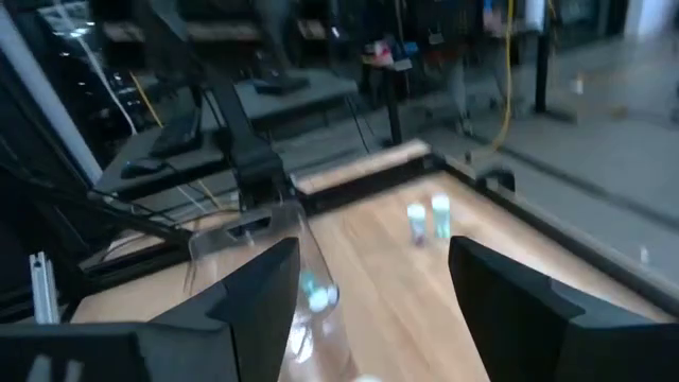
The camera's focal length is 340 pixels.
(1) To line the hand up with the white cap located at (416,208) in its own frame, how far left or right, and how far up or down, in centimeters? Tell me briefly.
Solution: It's 9.7 cm right and 15.8 cm down.
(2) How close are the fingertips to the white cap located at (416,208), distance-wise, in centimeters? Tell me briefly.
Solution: Distance is 43.5 cm.
